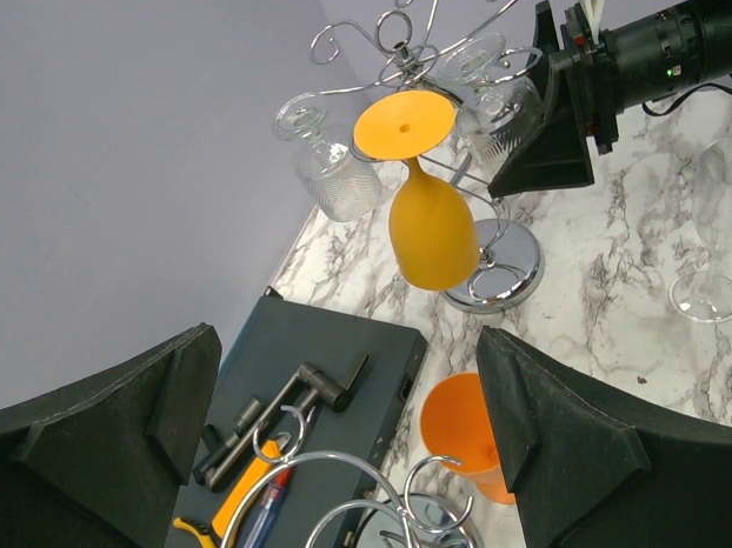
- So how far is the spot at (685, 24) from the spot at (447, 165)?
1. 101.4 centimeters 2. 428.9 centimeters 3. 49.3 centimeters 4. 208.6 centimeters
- 3.
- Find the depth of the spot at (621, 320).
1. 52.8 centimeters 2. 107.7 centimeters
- 1.
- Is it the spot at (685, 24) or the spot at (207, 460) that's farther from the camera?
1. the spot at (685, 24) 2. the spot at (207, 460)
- 2.
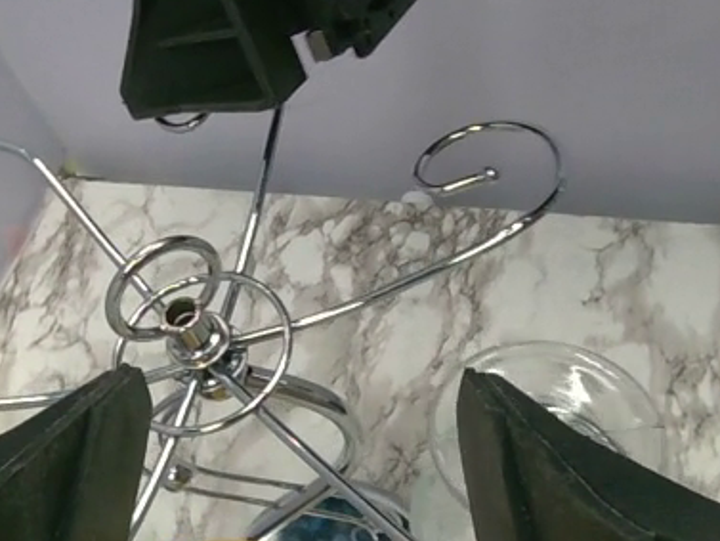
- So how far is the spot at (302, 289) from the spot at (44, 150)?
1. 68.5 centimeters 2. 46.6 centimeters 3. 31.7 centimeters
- 3.
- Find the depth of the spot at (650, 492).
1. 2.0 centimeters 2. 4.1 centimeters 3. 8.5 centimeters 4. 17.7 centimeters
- 3.
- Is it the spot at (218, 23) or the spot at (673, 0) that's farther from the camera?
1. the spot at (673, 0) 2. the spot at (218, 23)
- 1.
